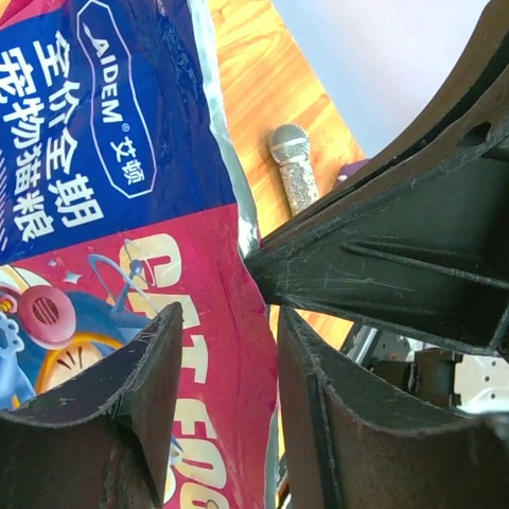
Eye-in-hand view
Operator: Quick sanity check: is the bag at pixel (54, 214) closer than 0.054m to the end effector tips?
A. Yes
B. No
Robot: B.
